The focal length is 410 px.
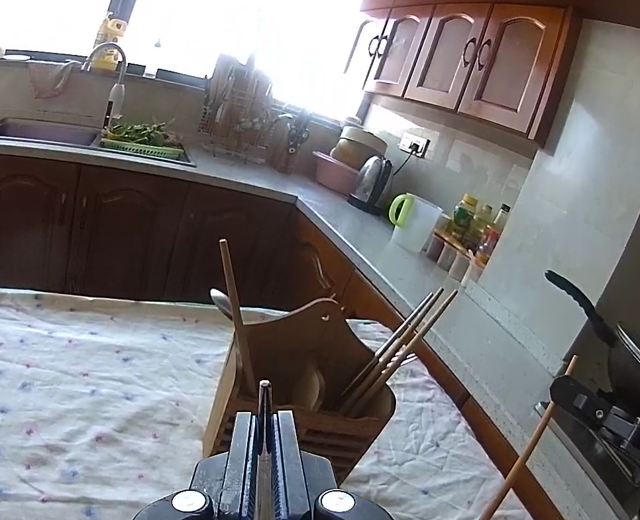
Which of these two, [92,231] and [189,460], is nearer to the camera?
[189,460]

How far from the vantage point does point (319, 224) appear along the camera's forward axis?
1.222m

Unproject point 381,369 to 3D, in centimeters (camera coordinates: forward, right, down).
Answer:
(36.9, 5.9, 10.0)

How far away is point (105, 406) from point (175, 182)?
96.1 centimetres

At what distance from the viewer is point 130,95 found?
57.86 inches

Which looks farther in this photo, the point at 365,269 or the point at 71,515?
the point at 365,269

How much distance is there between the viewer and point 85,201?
1107 millimetres

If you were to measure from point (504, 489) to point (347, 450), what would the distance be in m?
0.182

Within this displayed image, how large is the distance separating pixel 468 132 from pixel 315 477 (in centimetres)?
155.9

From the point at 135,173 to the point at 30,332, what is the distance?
0.844 metres

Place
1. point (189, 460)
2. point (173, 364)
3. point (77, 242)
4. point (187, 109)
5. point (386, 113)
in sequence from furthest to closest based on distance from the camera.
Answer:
1. point (386, 113)
2. point (187, 109)
3. point (77, 242)
4. point (173, 364)
5. point (189, 460)

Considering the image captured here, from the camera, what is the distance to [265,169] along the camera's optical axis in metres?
1.660

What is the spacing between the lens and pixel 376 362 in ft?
1.254

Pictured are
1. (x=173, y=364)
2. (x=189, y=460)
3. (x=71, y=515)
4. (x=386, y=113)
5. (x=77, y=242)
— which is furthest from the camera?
(x=386, y=113)

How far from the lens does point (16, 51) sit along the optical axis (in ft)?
4.289

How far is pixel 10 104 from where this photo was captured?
1256 millimetres

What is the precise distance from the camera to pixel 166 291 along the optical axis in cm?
135.9

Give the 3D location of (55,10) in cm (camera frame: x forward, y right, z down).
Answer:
(132.4, -111.8, -120.9)

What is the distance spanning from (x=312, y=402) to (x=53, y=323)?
14.06 inches

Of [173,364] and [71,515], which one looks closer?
[71,515]

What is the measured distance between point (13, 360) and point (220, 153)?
1.383 meters

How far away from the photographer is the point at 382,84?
153.1 cm

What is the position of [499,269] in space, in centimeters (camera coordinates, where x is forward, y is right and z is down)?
(101.9, 47.9, 1.3)
